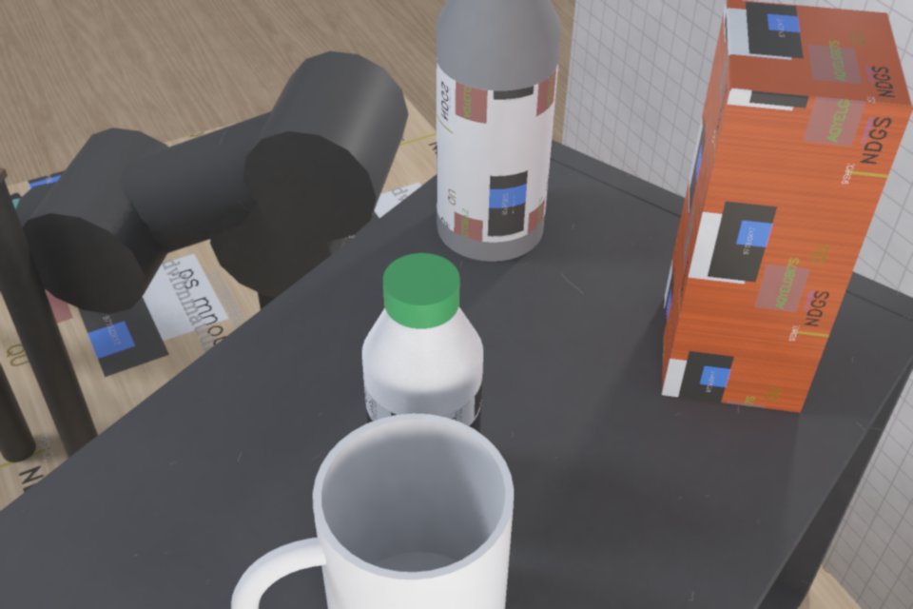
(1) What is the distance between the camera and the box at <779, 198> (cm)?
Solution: 44.8 centimetres
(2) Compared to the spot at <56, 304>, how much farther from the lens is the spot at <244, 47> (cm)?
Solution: 150.2 centimetres
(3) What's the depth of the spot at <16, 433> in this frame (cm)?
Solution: 86.6 centimetres
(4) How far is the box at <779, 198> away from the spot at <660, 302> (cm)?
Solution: 15.6 centimetres
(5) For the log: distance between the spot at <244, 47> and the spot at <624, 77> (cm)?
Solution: 141.9 centimetres
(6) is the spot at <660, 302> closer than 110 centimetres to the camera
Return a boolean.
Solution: true
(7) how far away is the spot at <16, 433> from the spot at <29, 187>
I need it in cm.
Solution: 38.7 centimetres
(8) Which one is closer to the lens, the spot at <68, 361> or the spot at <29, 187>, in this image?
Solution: the spot at <68, 361>
